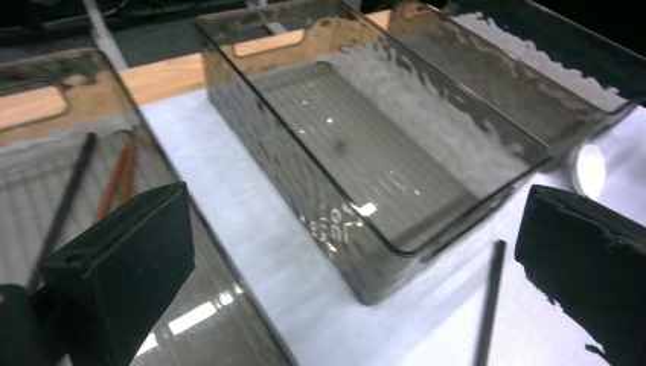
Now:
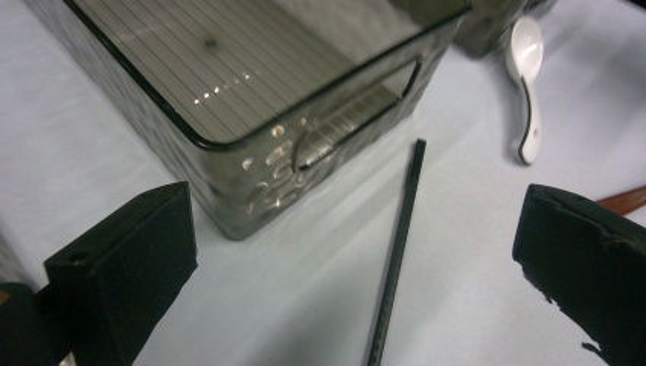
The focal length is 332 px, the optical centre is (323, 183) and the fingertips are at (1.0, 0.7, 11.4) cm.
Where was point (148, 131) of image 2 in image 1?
[305, 211]
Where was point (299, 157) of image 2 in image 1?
[428, 254]
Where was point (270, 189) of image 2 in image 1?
[406, 274]
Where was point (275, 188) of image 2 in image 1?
[407, 272]
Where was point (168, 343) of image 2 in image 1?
out of view
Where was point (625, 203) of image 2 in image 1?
out of view
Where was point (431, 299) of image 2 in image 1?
out of view
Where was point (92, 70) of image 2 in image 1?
[262, 161]
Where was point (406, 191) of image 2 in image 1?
[491, 281]
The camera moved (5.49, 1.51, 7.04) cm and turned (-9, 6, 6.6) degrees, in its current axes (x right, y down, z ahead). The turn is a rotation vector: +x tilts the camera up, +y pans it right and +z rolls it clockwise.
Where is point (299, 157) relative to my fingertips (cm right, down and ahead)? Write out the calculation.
Match in image 1: (428, 254)
Lens distortion: small
With the camera's turn undone = (428, 254) rotated by (9, -6, -6.6) degrees = (393, 190)
Disparity in x = 393 - 299 = 94 px
Pixels from centre = 393 - 323 = 70 px
Depth = (focal length * move right - pixels from centre * move ahead) / disparity = (332 * 5.49 - 70 * 7.04) / 94 = (1822.68 - 492.8) / 94 = 1329.88 / 94 = 14.1 cm
Right of the camera = (x - centre x) * depth / focal length = (299 - 323) * 14.1 / 332 = -1.0 cm
Down from the camera = (y - centre y) * depth / focal length = (157 - 183) * 14.1 / 332 = -1.1 cm
Offset = (right, down, depth) - fingertips = (-1.0, -1.1, 14.1) - (1.0, 0.7, 11.4) = (-2.0, -1.8, 2.7) cm
Between the fingers? no
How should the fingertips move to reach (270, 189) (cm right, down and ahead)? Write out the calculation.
Match in image 1: (406, 274)
Lens distortion: small
With the camera's turn undone = (406, 274) rotated by (9, -6, -6.6) degrees = (375, 211)
Disparity in x = 375 - 270 = 105 px
Pixels from centre = 375 - 323 = 52 px
Depth = (focal length * move right - pixels from centre * move ahead) / disparity = (332 * 5.49 - 52 * 7.04) / 105 = (1822.68 - 366.08) / 105 = 1456.6 / 105 = 13.9 cm
Right of the camera = (x - centre x) * depth / focal length = (270 - 323) * 13.9 / 332 = -2.2 cm
Down from the camera = (y - centre y) * depth / focal length = (189 - 183) * 13.9 / 332 = 0.3 cm
Offset = (right, down, depth) - fingertips = (-2.2, 0.3, 13.9) - (1.0, 0.7, 11.4) = (-3.2, -0.4, 2.5) cm
Between the fingers? no
